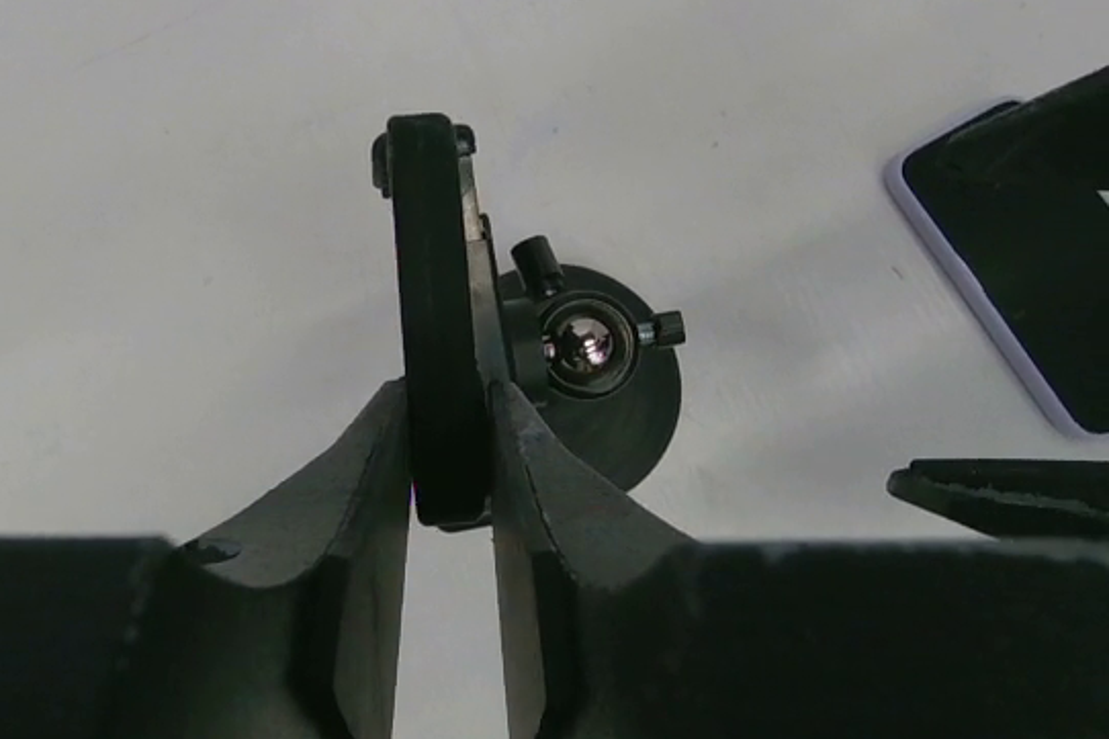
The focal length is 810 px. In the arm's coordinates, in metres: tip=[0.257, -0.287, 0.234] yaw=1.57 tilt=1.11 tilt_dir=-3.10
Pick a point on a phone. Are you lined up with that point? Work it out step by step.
Phone: at (1038, 236)
Spot straight below the gripper: (449, 398)
Error right in the picture ≈ 0.243 m
Error up in the picture ≈ 0.091 m
Picture right, in the arm's axes = (cos(yaw), sin(yaw)) = (cos(1.57), sin(1.57)) = (0.001, 1.000)
Picture up, in the arm's axes = (-sin(yaw), cos(yaw)) = (-1.000, 0.001)
Move = error right × picture right + error up × picture up = 0.243 × (0.001, 1.000) + 0.091 × (-1.000, 0.001) = (-0.091, 0.243) m
New position = tip + move = (0.257, -0.287) + (-0.091, 0.243) = (0.166, -0.044) m
Distance to move = √((-0.091)² + 0.243²) = 0.259 m
Lined up (within 0.02 m)? 0.259 ≥ 0.02, so no
